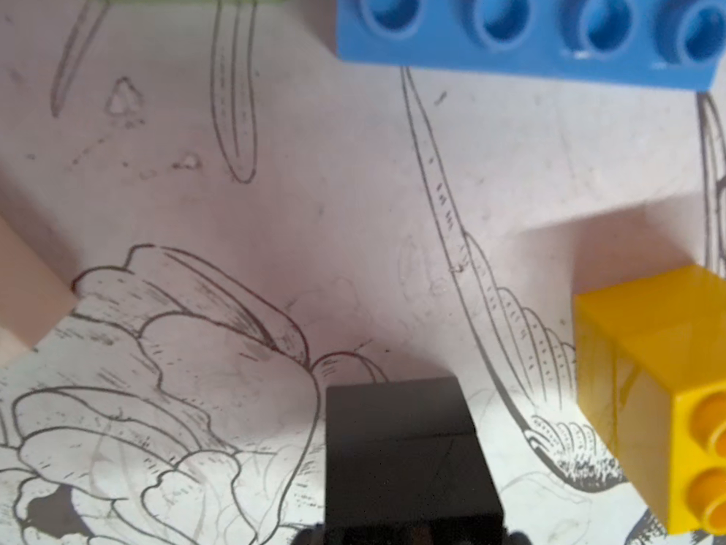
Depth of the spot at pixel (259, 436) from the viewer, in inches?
4.5

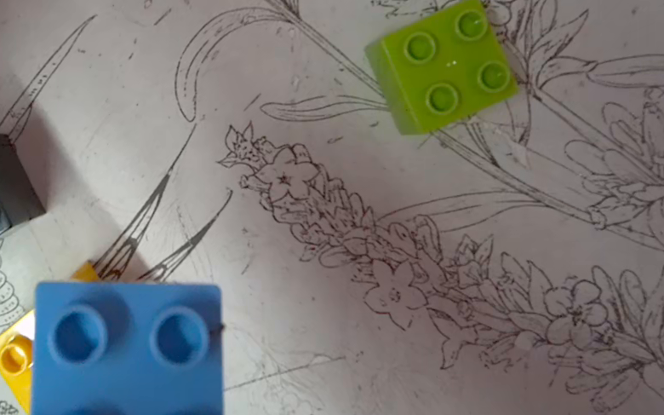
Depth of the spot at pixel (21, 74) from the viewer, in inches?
7.3

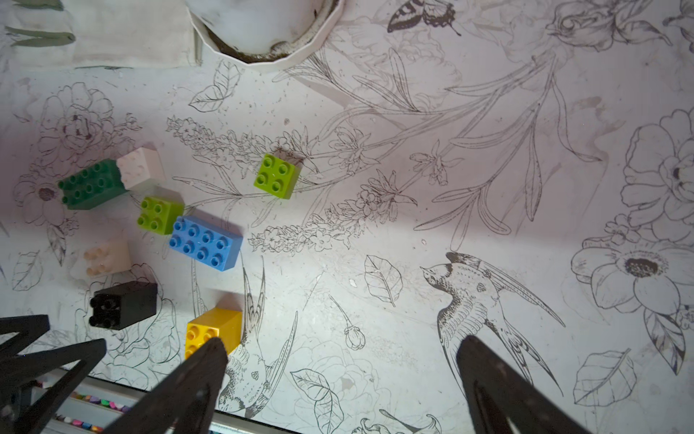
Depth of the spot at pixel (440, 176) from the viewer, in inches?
8.8

